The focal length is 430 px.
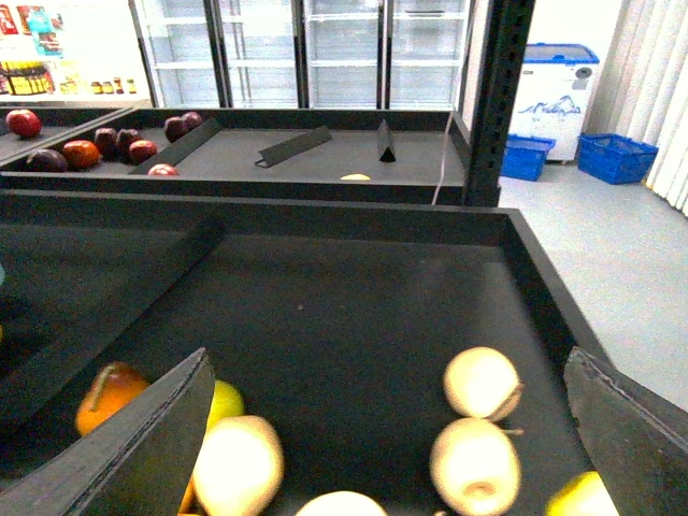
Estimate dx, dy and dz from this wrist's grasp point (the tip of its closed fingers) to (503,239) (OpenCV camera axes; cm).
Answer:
(29.7, -6.8, 71.9)

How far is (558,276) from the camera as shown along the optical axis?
643 millimetres

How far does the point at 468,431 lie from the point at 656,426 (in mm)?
334

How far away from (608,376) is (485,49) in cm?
77.0

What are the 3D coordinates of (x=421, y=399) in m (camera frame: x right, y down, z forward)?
(0.092, 0.162, 0.507)

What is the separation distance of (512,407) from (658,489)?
41.7 centimetres

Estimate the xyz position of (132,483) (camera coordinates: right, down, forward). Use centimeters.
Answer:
(-3.4, 3.5, 6.7)

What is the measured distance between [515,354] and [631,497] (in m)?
0.540

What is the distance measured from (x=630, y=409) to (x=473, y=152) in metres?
0.812

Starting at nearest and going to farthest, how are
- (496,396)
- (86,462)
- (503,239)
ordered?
(86,462), (496,396), (503,239)

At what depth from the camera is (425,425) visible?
0.471m

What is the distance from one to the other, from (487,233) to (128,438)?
0.827 metres

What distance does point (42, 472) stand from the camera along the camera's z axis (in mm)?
61

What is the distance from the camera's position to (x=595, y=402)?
0.285ft

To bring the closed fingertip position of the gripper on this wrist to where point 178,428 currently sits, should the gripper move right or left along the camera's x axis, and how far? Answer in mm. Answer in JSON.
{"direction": "left", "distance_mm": 39}

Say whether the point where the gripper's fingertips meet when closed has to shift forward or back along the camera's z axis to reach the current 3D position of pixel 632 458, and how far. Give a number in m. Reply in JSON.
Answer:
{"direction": "back", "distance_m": 0.022}

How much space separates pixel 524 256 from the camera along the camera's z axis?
719 mm

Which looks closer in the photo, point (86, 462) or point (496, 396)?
point (86, 462)

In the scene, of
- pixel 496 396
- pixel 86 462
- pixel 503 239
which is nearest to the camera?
pixel 86 462

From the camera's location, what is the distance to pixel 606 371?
0.086m

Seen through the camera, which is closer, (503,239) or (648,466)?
(648,466)

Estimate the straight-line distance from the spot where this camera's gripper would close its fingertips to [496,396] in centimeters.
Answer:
38.4

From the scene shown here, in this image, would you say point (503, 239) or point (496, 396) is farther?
point (503, 239)

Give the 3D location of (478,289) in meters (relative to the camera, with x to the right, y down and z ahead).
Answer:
(0.227, 0.045, 0.724)

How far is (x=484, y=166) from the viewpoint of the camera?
833mm

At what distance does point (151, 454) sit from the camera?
7.2cm

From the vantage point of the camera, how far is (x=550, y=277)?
2.109ft
